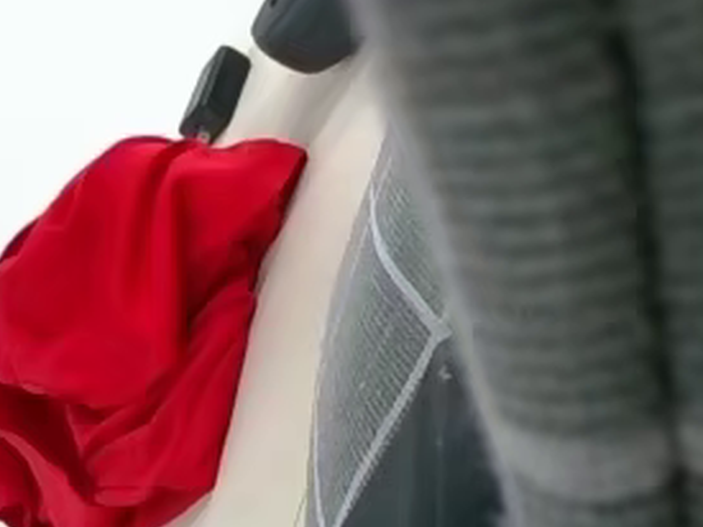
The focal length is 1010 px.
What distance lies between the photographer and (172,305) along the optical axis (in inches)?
17.36

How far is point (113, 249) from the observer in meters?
0.45

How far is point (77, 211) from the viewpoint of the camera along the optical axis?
1.465ft

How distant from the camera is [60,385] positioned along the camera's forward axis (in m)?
0.43

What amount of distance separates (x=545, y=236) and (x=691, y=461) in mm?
15

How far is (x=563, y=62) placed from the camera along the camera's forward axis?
0.05 metres

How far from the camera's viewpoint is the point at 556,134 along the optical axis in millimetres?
55

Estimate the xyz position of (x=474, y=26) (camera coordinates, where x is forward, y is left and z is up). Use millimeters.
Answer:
(54, -7, 13)

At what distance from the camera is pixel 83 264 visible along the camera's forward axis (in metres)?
0.44

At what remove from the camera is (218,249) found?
454 mm

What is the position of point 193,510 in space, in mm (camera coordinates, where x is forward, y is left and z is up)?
(404, 62, -97)

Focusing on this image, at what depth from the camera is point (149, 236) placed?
17.66 inches

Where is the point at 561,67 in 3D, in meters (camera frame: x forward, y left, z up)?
(0.054, -0.011, 0.011)
